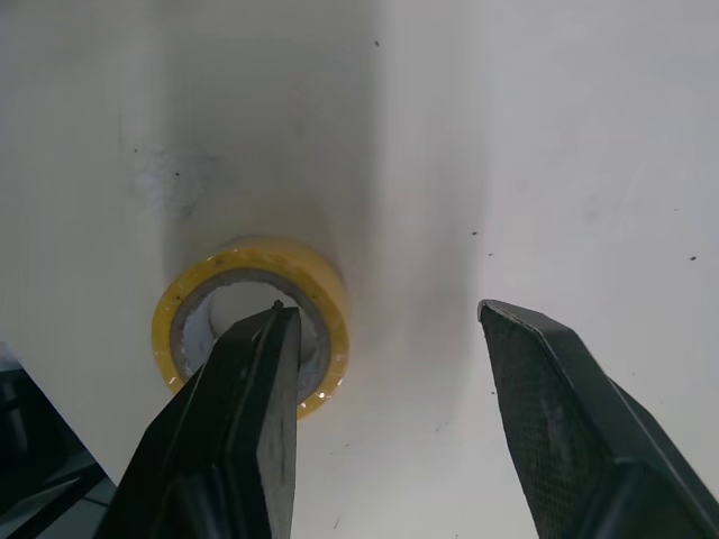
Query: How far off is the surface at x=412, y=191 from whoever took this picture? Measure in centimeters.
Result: The camera is 10.1 centimeters from the surface at x=412, y=191.
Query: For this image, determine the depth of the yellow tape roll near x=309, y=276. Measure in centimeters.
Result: Around 9.5 centimeters.
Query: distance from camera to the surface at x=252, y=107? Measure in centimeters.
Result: Around 9.9 centimeters.
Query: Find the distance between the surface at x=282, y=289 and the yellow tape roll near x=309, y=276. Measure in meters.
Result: Looks like 0.007 meters.
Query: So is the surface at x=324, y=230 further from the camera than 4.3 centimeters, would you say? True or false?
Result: true
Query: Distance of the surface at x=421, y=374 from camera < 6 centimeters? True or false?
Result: false
